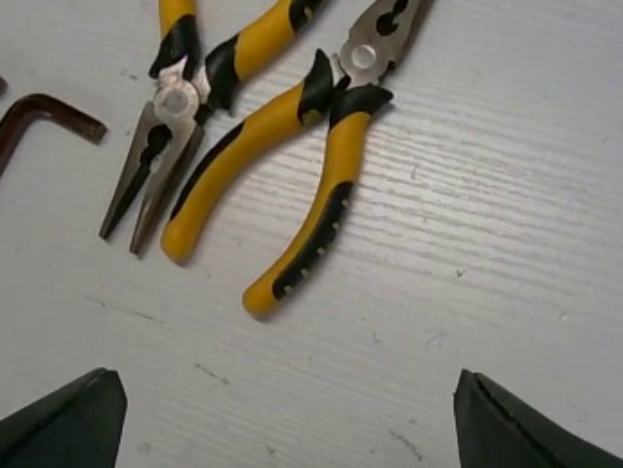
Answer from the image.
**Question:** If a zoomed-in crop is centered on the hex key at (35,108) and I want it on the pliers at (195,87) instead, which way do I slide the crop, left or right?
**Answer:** right

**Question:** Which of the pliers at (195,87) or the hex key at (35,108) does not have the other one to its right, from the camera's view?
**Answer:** the pliers

